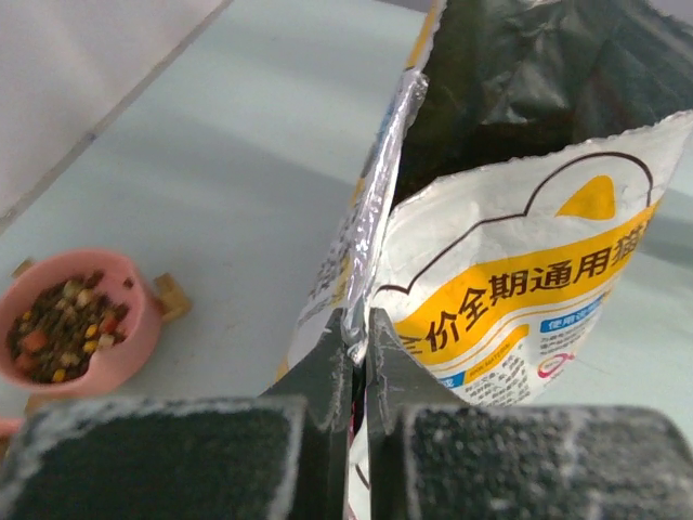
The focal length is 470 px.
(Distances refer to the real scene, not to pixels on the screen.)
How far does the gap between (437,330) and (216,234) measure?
370 millimetres

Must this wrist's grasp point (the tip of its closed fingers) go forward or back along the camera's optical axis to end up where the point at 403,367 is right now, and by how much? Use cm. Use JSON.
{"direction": "back", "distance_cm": 5.5}

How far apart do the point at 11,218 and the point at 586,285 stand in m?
0.582

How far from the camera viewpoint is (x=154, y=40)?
2.075 ft

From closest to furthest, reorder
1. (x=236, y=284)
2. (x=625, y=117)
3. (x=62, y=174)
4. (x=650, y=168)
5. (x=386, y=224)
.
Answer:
(x=386, y=224) < (x=650, y=168) < (x=625, y=117) < (x=236, y=284) < (x=62, y=174)

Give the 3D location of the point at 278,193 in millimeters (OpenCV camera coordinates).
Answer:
(-74, -74, 520)

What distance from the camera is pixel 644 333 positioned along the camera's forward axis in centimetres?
42.3

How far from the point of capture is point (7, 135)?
1.649 feet

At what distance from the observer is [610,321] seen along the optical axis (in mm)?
429

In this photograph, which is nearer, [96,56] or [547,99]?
[547,99]

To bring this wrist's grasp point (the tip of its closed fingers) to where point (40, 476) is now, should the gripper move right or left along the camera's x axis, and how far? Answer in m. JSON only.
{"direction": "left", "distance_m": 0.026}

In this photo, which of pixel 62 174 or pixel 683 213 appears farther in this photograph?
pixel 62 174

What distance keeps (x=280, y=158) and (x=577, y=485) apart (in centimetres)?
54.0

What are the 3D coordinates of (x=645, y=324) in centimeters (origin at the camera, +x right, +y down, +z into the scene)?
(28.5, 6.1, 42.6)

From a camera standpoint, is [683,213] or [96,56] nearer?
[683,213]

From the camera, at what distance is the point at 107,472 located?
3.2cm

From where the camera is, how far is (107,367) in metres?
0.375

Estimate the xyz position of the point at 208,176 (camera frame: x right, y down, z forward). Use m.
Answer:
(-0.156, -0.095, 0.536)

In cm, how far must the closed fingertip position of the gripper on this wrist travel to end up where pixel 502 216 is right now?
6.1

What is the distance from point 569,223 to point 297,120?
18.20 inches

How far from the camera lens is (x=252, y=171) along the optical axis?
0.537 m

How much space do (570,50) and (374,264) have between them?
0.168 meters

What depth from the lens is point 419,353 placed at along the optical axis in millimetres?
170

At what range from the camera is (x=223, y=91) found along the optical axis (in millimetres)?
606

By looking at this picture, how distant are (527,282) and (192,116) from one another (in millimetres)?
519

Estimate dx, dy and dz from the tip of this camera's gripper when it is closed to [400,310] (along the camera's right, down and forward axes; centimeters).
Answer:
(1.3, -0.2, 0.7)

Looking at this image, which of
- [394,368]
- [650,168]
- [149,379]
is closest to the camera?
[394,368]
